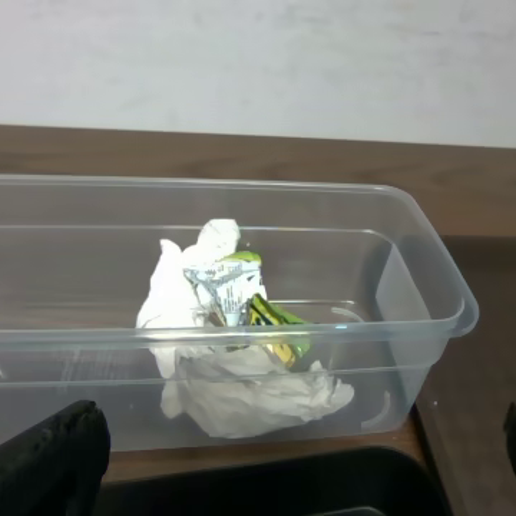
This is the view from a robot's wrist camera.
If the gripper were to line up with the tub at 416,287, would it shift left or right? Right.
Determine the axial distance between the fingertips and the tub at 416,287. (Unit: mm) 173 millimetres.
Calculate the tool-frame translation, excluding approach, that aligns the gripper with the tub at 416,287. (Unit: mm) 67 millimetres to the right / 66 millimetres down.
